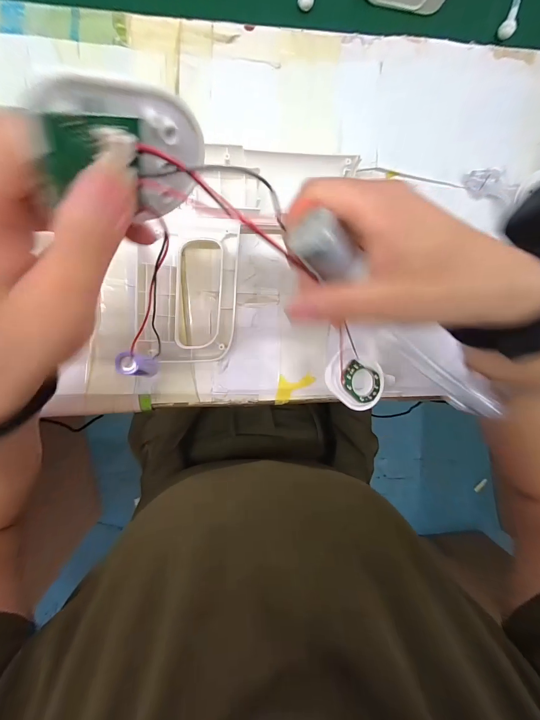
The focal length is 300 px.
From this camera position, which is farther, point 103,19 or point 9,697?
point 103,19

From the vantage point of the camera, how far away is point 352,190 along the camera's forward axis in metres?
0.137

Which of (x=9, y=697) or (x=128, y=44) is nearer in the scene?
(x=9, y=697)

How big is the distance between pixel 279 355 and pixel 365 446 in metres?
0.271

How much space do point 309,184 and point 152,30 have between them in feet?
0.867

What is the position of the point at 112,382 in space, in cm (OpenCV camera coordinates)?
(-15.1, 2.2, 28.8)

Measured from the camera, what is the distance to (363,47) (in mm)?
274

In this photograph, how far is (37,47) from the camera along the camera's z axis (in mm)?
249

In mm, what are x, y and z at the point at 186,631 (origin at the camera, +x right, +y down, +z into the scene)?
(-43, 140, 155)

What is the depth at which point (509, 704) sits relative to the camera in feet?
0.450

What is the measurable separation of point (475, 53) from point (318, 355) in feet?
1.042

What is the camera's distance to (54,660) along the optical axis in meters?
0.153

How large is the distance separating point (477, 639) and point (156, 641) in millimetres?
167

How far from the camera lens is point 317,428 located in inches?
15.67

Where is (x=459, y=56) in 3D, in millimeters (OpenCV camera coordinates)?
(175, -280, 279)

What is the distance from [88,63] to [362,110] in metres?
0.241

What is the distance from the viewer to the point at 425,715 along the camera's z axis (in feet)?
0.439

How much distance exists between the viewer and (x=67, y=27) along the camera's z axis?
252 millimetres

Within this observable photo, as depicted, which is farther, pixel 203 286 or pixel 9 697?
pixel 203 286

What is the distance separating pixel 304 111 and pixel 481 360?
266 mm

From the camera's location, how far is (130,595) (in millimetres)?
171
